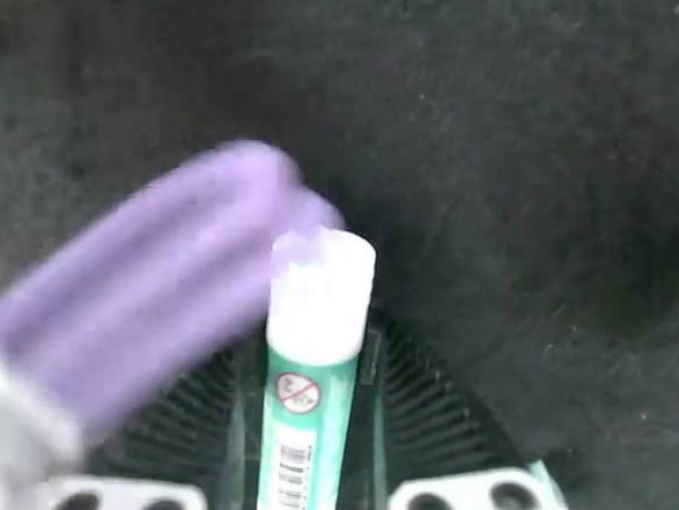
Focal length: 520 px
Input: In this picture, how far from the camera is the point at (67,238)?
Output: approx. 0.117 meters
Input: How far does the point at (460,414) lie from the point of view of this shot?
Output: approx. 0.095 meters
Input: Estimate the distance between the camera and the green-and-white glue stick seen at (317,295).
Output: approx. 0.106 meters
Input: Range to the point at (103,164)?
Output: approx. 0.110 meters
Input: Distance of the point at (529,6) from the lens?
Output: approx. 0.094 meters
Input: What is the distance between the camera and the point at (429,139)?
Output: approx. 0.103 meters
Input: Say the depth of the point at (655,76).
Output: approx. 0.098 meters
Input: What distance separates the point at (460,414) from the green-and-white glue stick seen at (317,295)?
Output: approx. 0.036 meters
